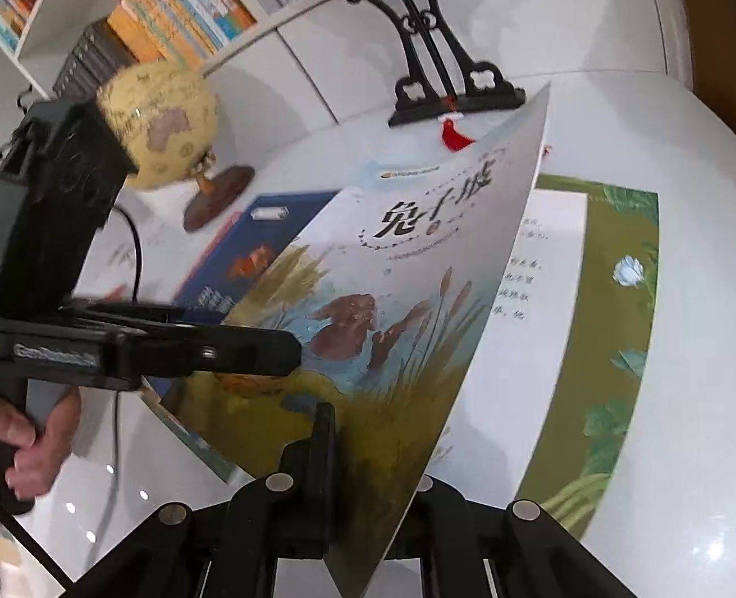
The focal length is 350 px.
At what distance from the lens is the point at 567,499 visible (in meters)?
0.101

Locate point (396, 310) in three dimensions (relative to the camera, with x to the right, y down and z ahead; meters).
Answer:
(0.012, 0.005, 0.146)

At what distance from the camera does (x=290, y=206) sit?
12.35 inches

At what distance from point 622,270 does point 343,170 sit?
283mm

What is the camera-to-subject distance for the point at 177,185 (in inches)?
23.65

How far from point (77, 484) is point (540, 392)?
0.453 meters

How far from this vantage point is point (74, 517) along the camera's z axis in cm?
21.8

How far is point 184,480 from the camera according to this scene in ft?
0.629

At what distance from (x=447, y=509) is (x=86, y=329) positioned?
114 mm

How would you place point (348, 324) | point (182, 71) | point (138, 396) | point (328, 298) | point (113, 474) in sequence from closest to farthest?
point (348, 324)
point (328, 298)
point (113, 474)
point (138, 396)
point (182, 71)

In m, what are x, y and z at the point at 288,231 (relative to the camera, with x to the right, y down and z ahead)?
(-0.067, -0.058, 0.286)

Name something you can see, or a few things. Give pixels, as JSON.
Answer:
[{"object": "white table", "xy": [703, 434]}]

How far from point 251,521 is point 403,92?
0.403m

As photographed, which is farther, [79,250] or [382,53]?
[382,53]

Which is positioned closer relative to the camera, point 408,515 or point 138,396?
point 408,515

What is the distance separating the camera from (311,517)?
2.62 inches

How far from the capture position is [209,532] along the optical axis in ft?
0.189

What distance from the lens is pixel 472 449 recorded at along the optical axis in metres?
0.133
